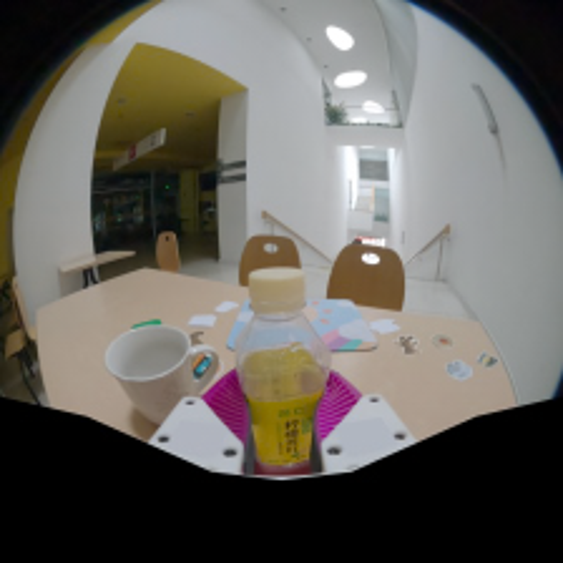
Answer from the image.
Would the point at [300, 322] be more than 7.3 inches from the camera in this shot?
no
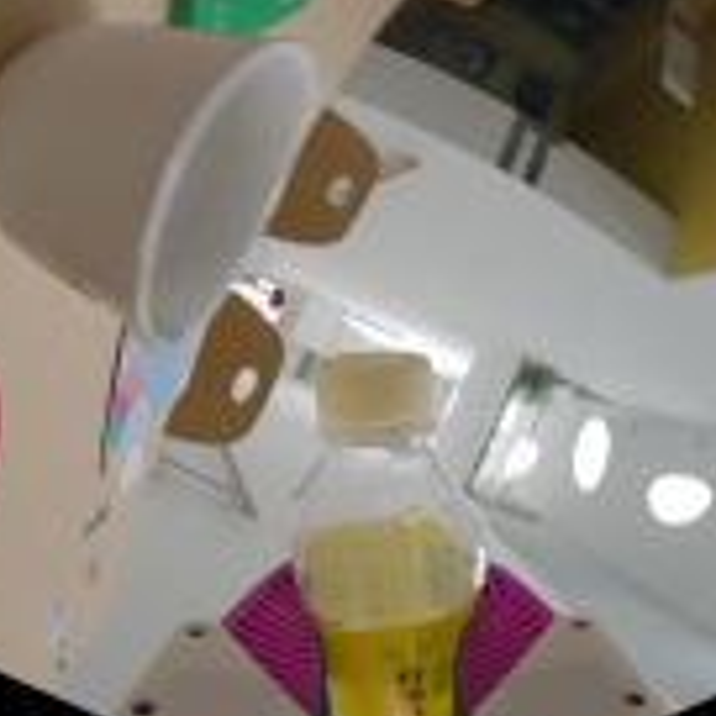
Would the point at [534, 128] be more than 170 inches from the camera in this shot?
no
